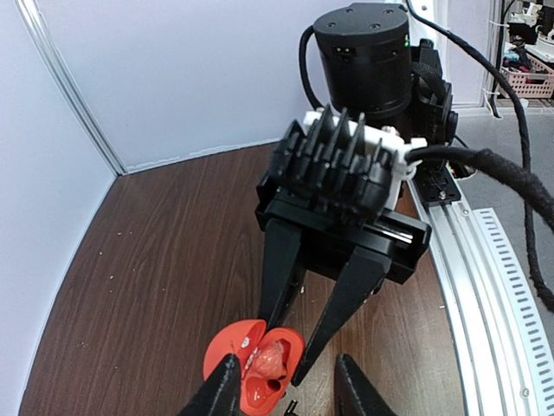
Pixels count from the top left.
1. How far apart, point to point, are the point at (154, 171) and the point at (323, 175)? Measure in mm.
~706 mm.
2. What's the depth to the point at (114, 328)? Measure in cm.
~39.6 cm.
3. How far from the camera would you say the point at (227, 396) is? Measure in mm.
~72 mm.
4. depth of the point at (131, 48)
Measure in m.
~0.522 m.
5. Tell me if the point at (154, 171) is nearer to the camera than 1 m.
Yep.
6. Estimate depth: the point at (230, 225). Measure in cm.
~49.1 cm.
